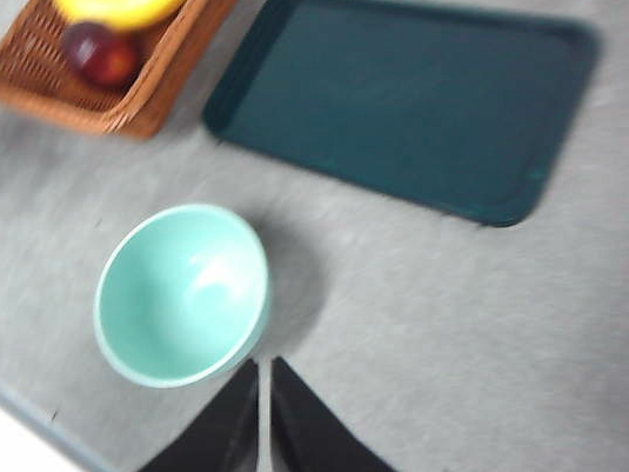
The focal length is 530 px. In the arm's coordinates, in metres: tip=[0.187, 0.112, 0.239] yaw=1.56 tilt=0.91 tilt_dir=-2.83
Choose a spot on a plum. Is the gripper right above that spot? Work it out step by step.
Plum: pixel (100, 52)
Where the gripper would land: (404, 463)
Error right in the picture: about -0.199 m
Error up in the picture: about 0.314 m
Picture right, in the arm's axes = (cos(yaw), sin(yaw)) = (cos(1.56), sin(1.56)) = (0.011, 1.000)
Picture up, in the arm's axes = (-sin(yaw), cos(yaw)) = (-1.000, 0.011)
Move = error right * picture right + error up * picture up = -0.199 * (0.011, 1.000) + 0.314 * (-1.000, 0.011) = (-0.316, -0.196) m
Target = tip + move = (0.187, 0.112) + (-0.316, -0.196) = (-0.129, -0.084) m
Length of the move = sqrt((-0.316)^2 + (-0.196)^2) = 0.372 m
Lined up (within 0.02 m)? 0.372 >= 0.02, so no
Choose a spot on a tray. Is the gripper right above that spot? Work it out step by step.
Tray: pixel (405, 97)
Where the gripper would land: (404, 463)
Error right in the picture: about 0.030 m
Error up in the picture: about 0.248 m
Picture right, in the arm's axes = (cos(yaw), sin(yaw)) = (cos(1.56), sin(1.56)) = (0.011, 1.000)
Picture up, in the arm's axes = (-sin(yaw), cos(yaw)) = (-1.000, 0.011)
Move = error right * picture right + error up * picture up = 0.030 * (0.011, 1.000) + 0.248 * (-1.000, 0.011) = (-0.248, 0.033) m
Target = tip + move = (0.187, 0.112) + (-0.248, 0.033) = (-0.061, 0.145) m
Length of the move = sqrt((-0.248)^2 + 0.033^2) = 0.250 m
Lined up (within 0.02 m)? 0.250 >= 0.02, so no
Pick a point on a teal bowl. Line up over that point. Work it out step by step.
Teal bowl: pixel (182, 292)
Where the gripper would land: (404, 463)
Error right in the picture: about -0.142 m
Error up in the picture: about 0.116 m
Picture right, in the arm's axes = (cos(yaw), sin(yaw)) = (cos(1.56), sin(1.56)) = (0.011, 1.000)
Picture up, in the arm's axes = (-sin(yaw), cos(yaw)) = (-1.000, 0.011)
Move = error right * picture right + error up * picture up = -0.142 * (0.011, 1.000) + 0.116 * (-1.000, 0.011) = (-0.118, -0.141) m
Target = tip + move = (0.187, 0.112) + (-0.118, -0.141) = (0.069, -0.029) m
Length of the move = sqrt((-0.118)^2 + (-0.141)^2) = 0.184 m
Lined up before moving (within 0.02 m)? 0.184 >= 0.02, so no
